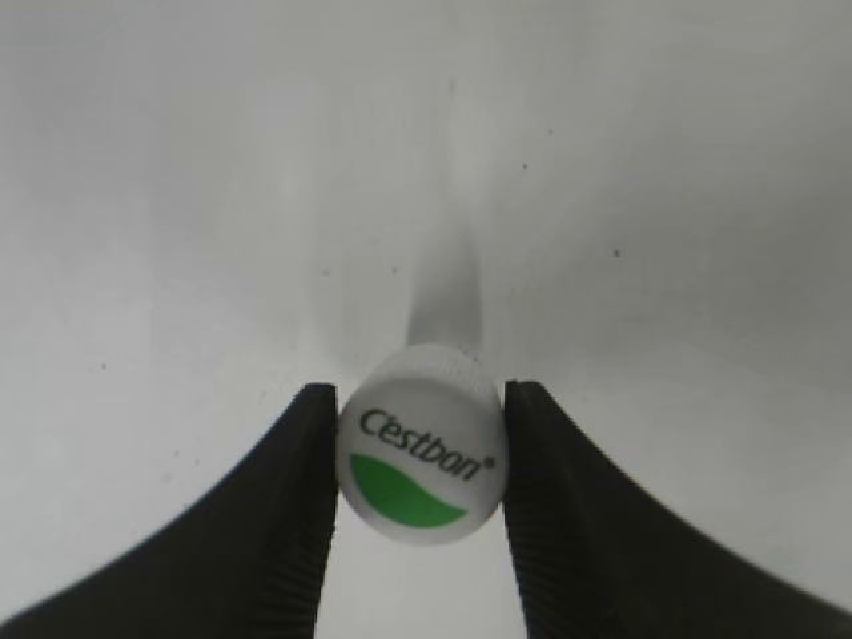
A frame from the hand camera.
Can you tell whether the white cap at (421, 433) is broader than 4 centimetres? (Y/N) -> N
